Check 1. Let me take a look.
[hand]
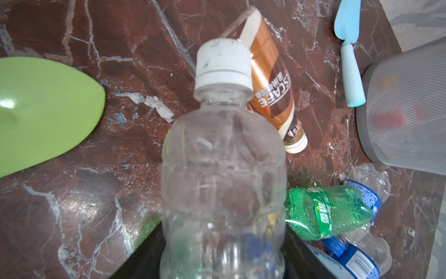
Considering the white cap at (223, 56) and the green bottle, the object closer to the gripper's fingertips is the white cap.
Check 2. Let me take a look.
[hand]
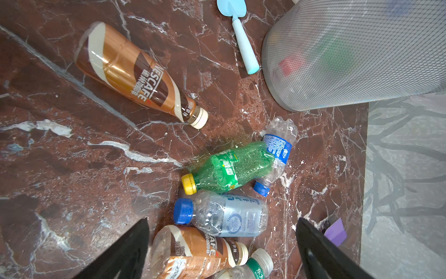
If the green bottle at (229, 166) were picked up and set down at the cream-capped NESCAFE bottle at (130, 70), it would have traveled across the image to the left.
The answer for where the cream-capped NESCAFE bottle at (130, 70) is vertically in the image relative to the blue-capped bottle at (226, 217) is up.
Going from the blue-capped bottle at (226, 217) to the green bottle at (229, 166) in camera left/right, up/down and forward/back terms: 0.5 cm to the right, 7.0 cm up and 0.8 cm forward.
